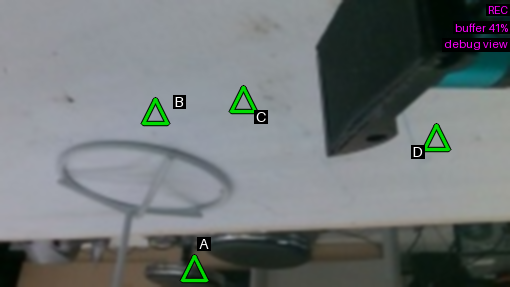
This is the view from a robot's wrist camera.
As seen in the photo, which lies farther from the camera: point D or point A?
point A
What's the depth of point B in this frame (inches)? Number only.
10.7
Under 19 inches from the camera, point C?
Yep
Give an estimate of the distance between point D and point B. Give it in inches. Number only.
6.3
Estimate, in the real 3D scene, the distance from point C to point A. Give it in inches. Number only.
61.4
